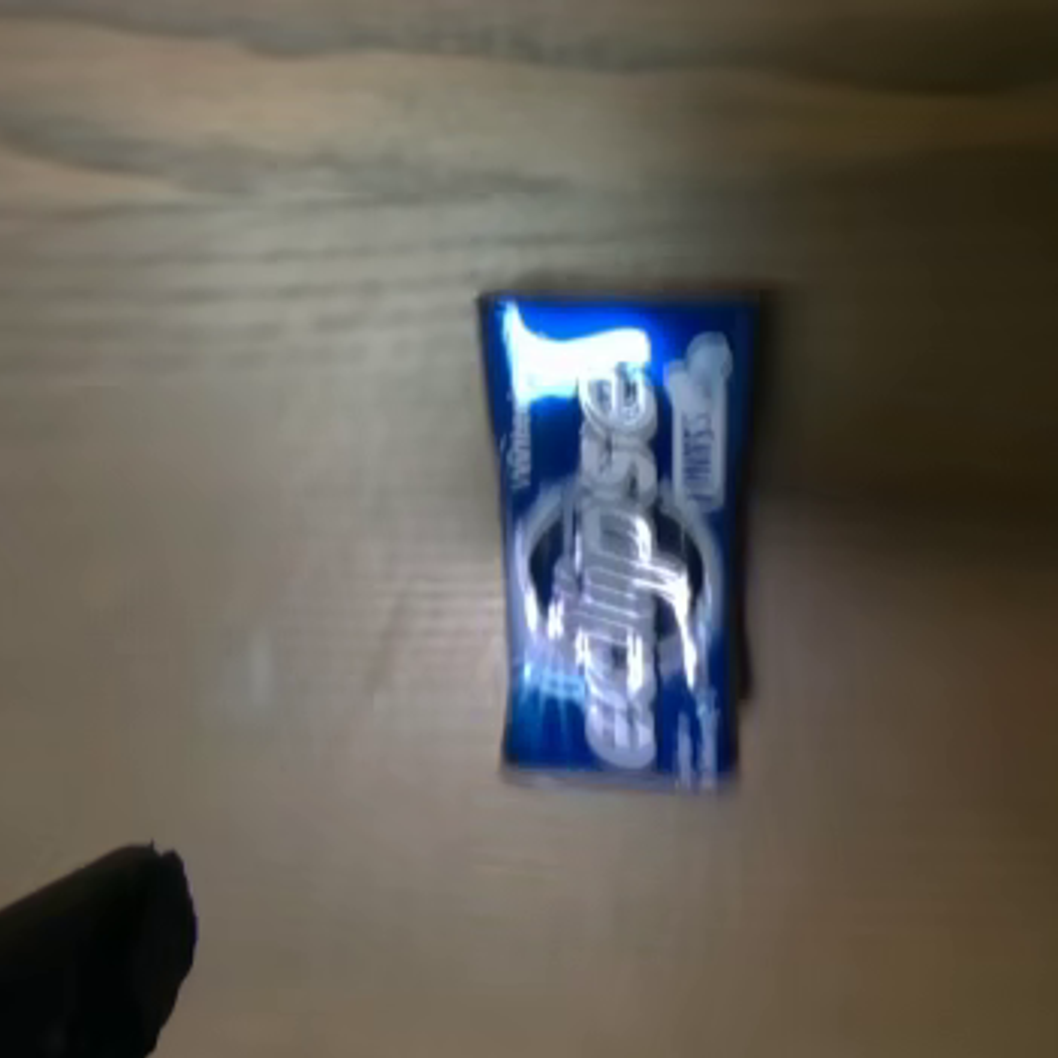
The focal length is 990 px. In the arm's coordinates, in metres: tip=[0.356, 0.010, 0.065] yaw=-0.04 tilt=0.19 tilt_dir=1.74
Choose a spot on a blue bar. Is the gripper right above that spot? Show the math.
Blue bar: at (619, 544)
Spot straight below the gripper: (678, 641)
Offset right in the image ≈ -0.010 m
Offset up in the image ≈ 0.016 m
Image right, in the arm's axes = (cos(yaw), sin(yaw)) = (cos(-0.04), sin(-0.04)) = (0.999, -0.040)
Image up, in the arm's axes = (-sin(yaw), cos(yaw)) = (0.040, 0.999)
Move = offset right × image right + offset up × image up = -0.010 × (0.999, -0.040) + 0.016 × (0.040, 0.999) = (-0.009, 0.016) m
New position = tip + move = (0.356, 0.010) + (-0.009, 0.016) = (0.347, 0.026) m
Distance to move = √((-0.009)² + 0.016²) = 0.018 m
Lined up (within 0.02 m)? 0.018 < 0.02, so yes
